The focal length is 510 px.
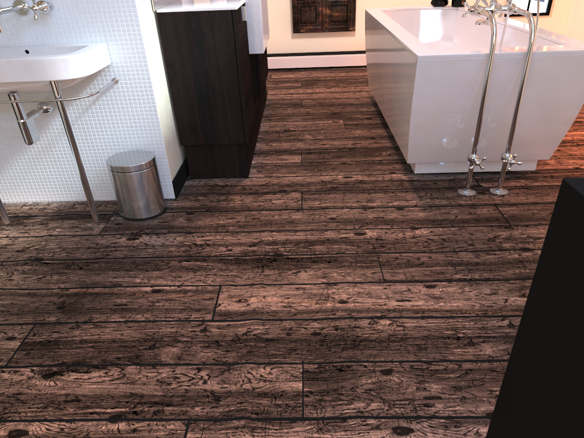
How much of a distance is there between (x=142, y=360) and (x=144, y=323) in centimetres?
18

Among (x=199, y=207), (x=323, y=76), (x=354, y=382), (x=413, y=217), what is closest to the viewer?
(x=354, y=382)

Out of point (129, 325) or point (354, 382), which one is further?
point (129, 325)

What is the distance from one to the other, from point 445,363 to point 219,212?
131cm

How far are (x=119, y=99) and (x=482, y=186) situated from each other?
5.94ft

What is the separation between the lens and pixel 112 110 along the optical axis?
233 centimetres

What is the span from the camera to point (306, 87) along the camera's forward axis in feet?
15.2

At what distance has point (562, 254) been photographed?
2.31 ft

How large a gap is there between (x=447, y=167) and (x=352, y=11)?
322cm

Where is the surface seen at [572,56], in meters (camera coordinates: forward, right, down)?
(2.18, 1.21, -0.79)

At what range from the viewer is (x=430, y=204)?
2.41 m

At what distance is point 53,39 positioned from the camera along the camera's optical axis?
2161 millimetres

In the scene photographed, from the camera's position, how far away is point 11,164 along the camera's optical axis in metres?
2.48

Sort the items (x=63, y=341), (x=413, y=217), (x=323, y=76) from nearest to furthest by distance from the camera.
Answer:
(x=63, y=341) < (x=413, y=217) < (x=323, y=76)

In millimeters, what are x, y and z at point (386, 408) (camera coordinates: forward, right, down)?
(1366, 257, 458)

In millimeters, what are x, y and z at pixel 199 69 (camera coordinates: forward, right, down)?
(2459, -448, -827)

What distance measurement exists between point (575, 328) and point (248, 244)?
1.57 m

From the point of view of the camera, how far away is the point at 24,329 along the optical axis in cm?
170

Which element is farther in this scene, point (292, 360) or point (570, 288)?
point (292, 360)

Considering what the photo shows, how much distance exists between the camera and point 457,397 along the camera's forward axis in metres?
1.39

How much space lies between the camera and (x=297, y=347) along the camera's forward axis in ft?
5.19

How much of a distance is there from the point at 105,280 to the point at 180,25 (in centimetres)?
124

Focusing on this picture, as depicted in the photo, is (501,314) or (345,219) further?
(345,219)
